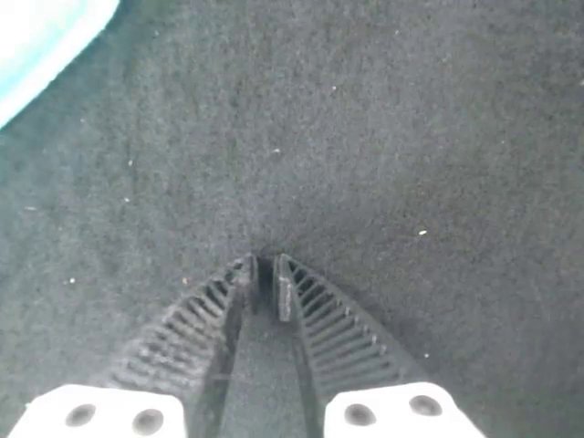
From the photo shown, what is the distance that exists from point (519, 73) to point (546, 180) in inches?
1.35

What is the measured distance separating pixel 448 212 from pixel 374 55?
0.055 m

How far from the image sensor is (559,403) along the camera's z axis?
13.8 cm

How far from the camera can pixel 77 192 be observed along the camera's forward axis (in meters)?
0.142

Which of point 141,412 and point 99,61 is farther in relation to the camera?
point 99,61

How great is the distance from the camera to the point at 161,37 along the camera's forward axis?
13.5 cm

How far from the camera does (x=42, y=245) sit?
14.5 cm

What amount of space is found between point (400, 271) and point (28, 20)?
14.5 cm

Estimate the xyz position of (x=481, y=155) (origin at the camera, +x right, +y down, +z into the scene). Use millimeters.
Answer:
(62, -18, 132)

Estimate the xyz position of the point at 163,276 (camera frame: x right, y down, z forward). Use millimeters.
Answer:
(-42, 22, 143)

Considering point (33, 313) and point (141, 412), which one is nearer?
point (141, 412)

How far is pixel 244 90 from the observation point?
0.443 feet

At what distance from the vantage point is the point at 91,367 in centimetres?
14.8

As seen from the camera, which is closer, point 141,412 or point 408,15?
point 141,412

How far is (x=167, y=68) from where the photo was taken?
0.136 meters

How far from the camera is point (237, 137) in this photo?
13.7 centimetres

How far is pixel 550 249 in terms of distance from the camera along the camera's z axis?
13.3cm

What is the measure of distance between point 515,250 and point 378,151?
54mm

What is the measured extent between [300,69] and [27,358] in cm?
14.0

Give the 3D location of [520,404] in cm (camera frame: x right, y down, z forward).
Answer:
(7.8, 6.4, 13.9)

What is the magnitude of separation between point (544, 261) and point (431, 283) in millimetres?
36
